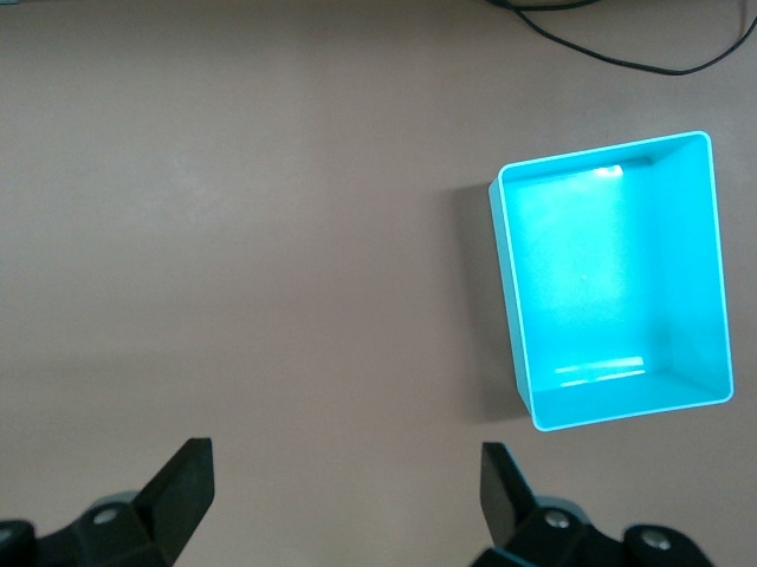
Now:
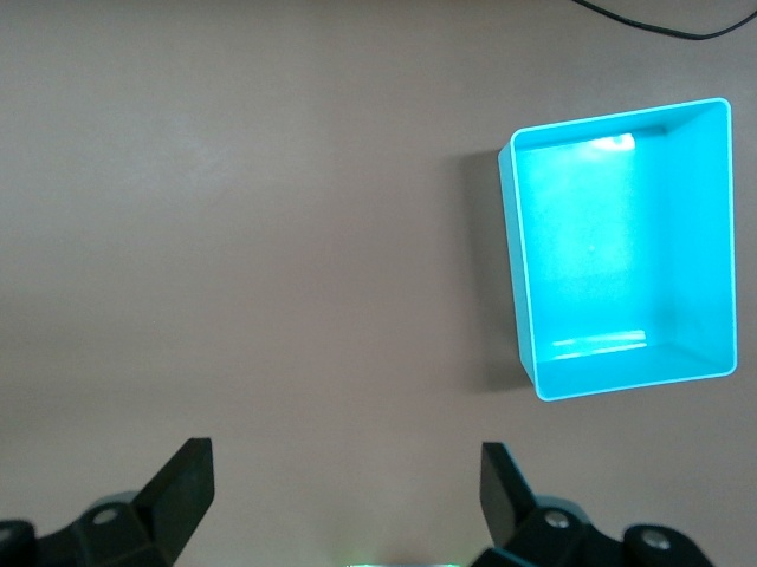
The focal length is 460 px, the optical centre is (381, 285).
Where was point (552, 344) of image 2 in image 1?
[549, 372]
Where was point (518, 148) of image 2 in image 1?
[506, 182]
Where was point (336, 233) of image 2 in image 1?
[331, 266]
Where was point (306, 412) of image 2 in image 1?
[304, 446]
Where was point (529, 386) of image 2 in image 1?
[526, 416]
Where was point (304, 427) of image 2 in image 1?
[302, 460]
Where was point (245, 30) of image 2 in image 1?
[241, 74]
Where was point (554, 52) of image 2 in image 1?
[539, 89]
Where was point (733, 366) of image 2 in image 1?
[730, 393]
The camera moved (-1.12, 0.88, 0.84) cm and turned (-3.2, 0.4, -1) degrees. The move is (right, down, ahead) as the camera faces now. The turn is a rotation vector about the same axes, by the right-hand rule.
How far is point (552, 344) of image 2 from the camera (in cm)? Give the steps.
Match in image 1: (549, 372)
Lens distortion: small
With the camera's turn undone = (549, 372) rotated by (3.2, -0.4, 1) degrees = (543, 348)
Shift in x = 543 - 552 = -9 px, too small to triangulate
Estimated depth ≈ 63.9 cm
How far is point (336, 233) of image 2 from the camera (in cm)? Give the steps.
Match in image 1: (331, 266)
Lens distortion: small
With the camera's turn undone = (331, 266) rotated by (3.2, -0.4, 1) degrees = (328, 239)
Shift in x = 328 - 336 = -8 px, too small to triangulate
Estimated depth ≈ 62.1 cm
